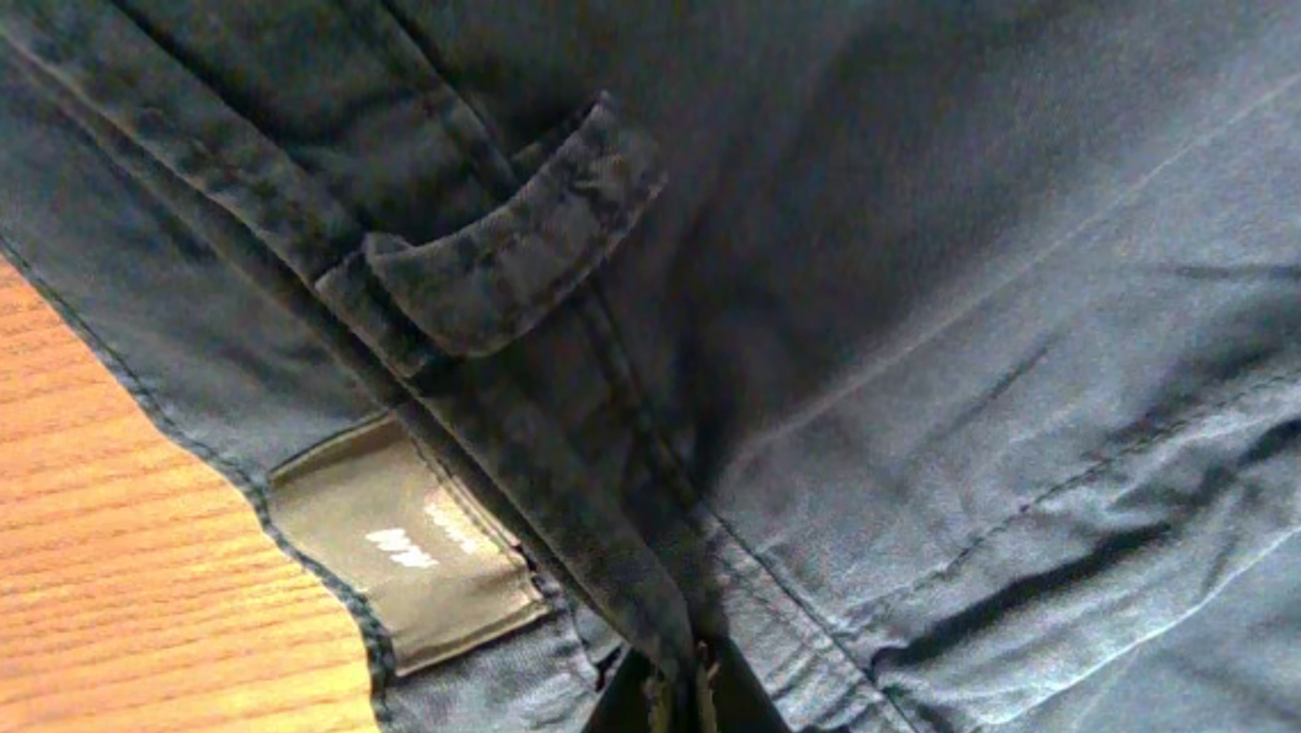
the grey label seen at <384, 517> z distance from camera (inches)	5
